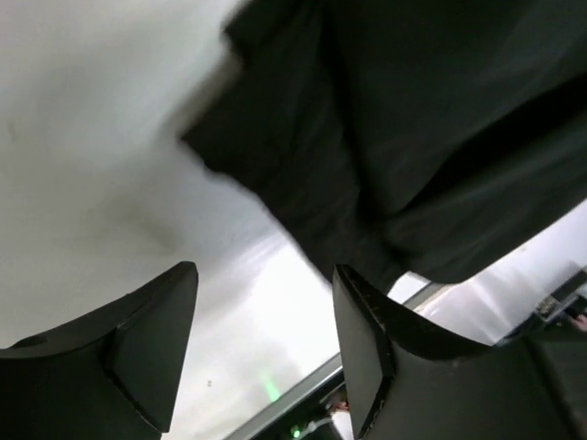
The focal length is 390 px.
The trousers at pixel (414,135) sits 0.12 m from the camera.
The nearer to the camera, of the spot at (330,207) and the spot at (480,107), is the spot at (480,107).
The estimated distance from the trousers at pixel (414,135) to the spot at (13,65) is 0.11 m.
